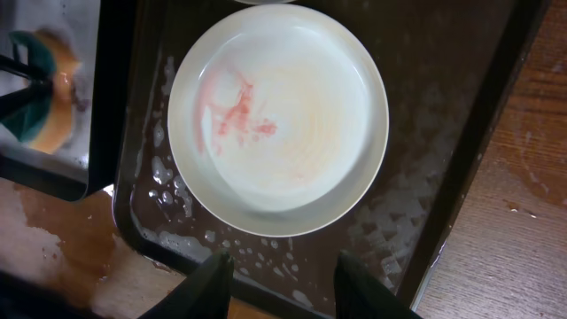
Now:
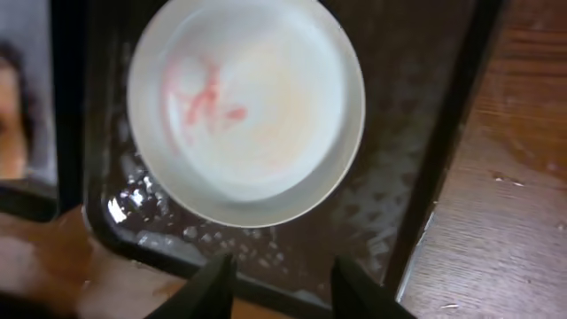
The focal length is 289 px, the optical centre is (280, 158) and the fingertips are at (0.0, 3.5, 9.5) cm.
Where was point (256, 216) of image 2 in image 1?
[275, 227]
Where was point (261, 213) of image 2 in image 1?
[280, 225]
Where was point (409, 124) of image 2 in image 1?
[429, 150]
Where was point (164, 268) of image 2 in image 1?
[179, 268]
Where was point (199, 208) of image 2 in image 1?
[221, 214]
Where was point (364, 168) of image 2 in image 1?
[383, 188]
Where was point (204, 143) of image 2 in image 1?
[232, 153]
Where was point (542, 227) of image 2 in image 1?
[555, 260]
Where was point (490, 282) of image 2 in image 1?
[502, 311]
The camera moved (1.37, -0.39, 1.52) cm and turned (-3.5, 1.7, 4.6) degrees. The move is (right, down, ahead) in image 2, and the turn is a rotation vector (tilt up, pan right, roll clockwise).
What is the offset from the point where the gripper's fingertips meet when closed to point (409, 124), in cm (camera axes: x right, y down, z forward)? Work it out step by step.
In image 1: (429, 150)
Lens distortion: small
Corrected for the turn = (429, 150) rotated by (3.5, -1.7, -4.6) degrees = (417, 121)
Disparity in x = 417 - 409 = 8 px, too small to triangulate
Estimated depth ≈ 21.2 cm
Right of the camera = (x - centre x) · depth / focal length = (409 - 280) · 21.2 / 289 = 9.5 cm
Down from the camera = (y - centre y) · depth / focal length = (124 - 158) · 21.2 / 289 = -2.5 cm
Offset = (right, down, depth) - fingertips = (9.5, -2.5, 21.2) - (0.0, 3.5, 9.5) = (9.5, -6.0, 11.7) cm
Between the fingers? no
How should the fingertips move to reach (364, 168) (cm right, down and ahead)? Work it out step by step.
In image 1: (383, 188)
Lens distortion: small, but there's too little parallax to triangulate reliably
Estimated depth ≈ 22.6 cm
Right of the camera = (x - centre x) · depth / focal length = (364 - 280) · 22.6 / 289 = 6.6 cm
Down from the camera = (y - centre y) · depth / focal length = (168 - 158) · 22.6 / 289 = 0.8 cm
Offset = (right, down, depth) - fingertips = (6.6, 0.8, 22.6) - (0.0, 3.5, 9.5) = (6.6, -2.7, 13.1) cm
Between the fingers? no
